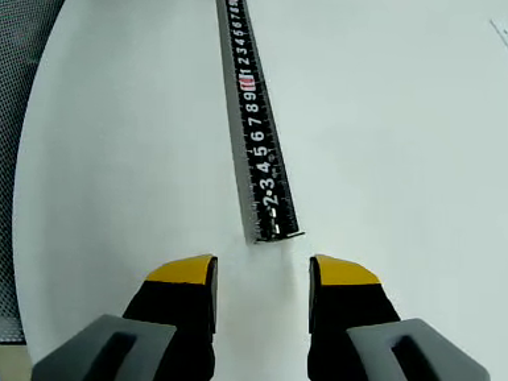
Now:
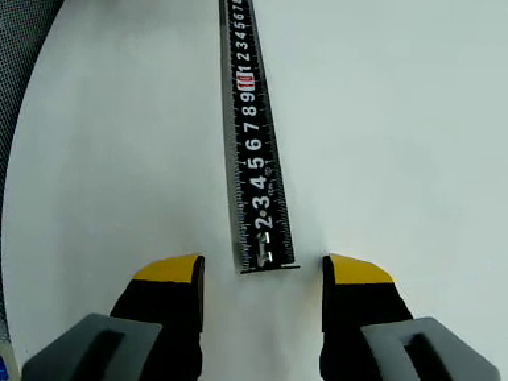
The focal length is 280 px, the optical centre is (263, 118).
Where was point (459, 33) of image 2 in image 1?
[439, 38]
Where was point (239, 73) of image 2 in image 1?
[241, 75]
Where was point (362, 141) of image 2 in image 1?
[352, 136]
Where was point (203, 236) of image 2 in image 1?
[215, 229]
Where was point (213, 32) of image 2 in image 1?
[213, 37]
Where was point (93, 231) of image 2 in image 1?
[105, 225]
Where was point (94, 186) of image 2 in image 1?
[105, 182]
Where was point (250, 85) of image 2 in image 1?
[251, 85]
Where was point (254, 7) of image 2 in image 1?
[249, 16]
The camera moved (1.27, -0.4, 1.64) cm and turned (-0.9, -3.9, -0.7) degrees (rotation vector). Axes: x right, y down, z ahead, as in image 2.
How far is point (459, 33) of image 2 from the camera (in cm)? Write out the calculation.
Same point in image 1: (439, 38)
Lens distortion: too large to triangulate
Depth by eye ≈ 21.1 cm
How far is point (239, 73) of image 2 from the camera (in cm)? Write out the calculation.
Same point in image 1: (241, 75)
Lens distortion: small
Corrected for the turn = (241, 75) rotated by (0.9, 3.9, 0.7) degrees = (261, 70)
Parallax in x = 261 - 239 = 22 px
Pixels from centre = 261 - 263 = -2 px
Depth = (focal length · move right - pixels from centre · move ahead) / parallax = (280 · 1.27 - (-2) · 1.64) / 22 = (355.6 - (-3.28)) / 22 = 358.88 / 22 = 16.3 cm
